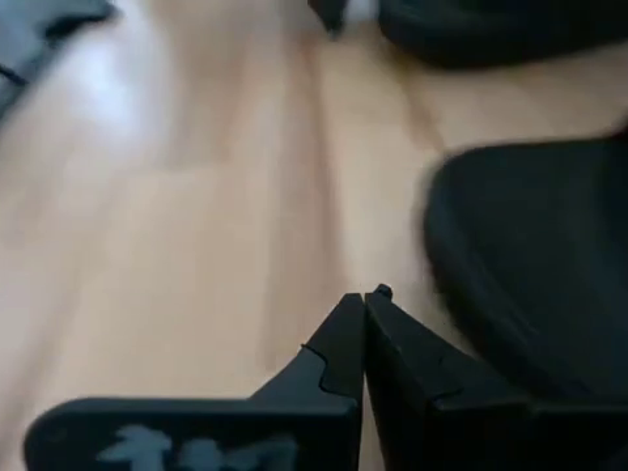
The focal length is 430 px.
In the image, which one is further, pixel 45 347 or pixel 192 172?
pixel 192 172

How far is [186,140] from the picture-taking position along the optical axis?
210 millimetres

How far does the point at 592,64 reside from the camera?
200 millimetres

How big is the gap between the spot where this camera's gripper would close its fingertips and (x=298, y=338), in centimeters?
2.5

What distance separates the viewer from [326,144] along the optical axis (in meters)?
0.190

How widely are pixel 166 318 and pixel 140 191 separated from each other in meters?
0.072

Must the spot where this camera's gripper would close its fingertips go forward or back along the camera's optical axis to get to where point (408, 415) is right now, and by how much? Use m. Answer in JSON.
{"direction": "back", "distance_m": 0.043}

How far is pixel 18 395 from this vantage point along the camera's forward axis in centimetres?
12.7

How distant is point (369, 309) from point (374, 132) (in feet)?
0.384

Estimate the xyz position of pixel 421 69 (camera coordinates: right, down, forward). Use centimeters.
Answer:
(5.7, -8.8, 22.3)

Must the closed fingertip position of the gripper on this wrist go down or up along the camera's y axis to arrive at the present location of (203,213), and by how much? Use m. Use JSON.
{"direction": "up", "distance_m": 0.027}

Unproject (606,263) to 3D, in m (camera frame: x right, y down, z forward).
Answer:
(0.073, 0.007, 0.103)

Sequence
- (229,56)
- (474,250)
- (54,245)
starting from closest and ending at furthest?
(474,250) → (54,245) → (229,56)

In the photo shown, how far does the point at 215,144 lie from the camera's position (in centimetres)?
20.5

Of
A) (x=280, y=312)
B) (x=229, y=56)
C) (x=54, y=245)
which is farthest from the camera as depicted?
(x=229, y=56)

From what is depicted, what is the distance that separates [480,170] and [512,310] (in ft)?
0.175

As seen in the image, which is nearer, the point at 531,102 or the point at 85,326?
the point at 85,326

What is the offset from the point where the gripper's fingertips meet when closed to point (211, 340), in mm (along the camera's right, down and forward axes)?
(-44, 14, 23)

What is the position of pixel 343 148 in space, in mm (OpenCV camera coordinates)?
(13, -38, 187)

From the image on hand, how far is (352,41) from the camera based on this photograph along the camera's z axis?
26.1 centimetres

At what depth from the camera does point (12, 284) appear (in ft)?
0.516

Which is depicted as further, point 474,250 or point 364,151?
point 364,151

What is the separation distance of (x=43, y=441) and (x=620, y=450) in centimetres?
4.8

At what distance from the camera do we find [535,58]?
208 mm

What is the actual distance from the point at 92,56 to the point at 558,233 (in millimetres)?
330

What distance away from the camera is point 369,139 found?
18.7 centimetres

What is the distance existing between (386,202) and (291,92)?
4.12 inches
